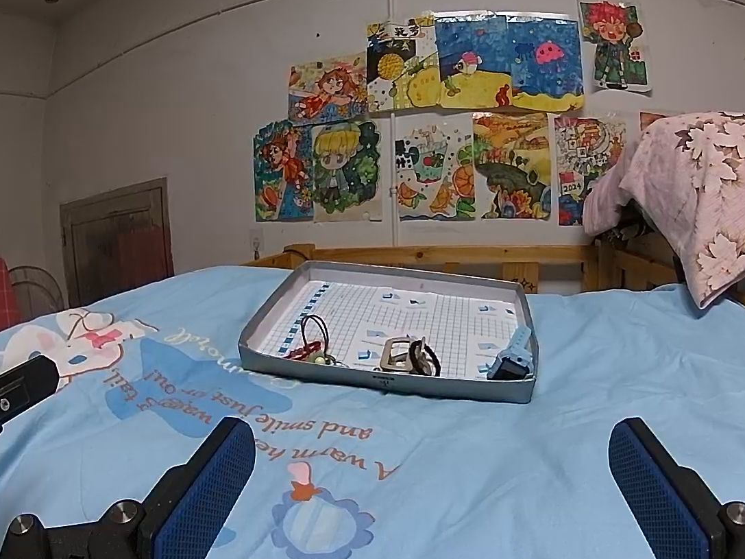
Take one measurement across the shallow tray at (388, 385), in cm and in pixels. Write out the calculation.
Actual size ≈ 38.1 cm
Edge pixels: (255, 312), (539, 348)
Size in the image = √((539 − 255)² + (348 − 312)²) = 286 px
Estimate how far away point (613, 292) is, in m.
0.68
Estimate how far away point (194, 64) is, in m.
1.41
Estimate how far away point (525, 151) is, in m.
1.34
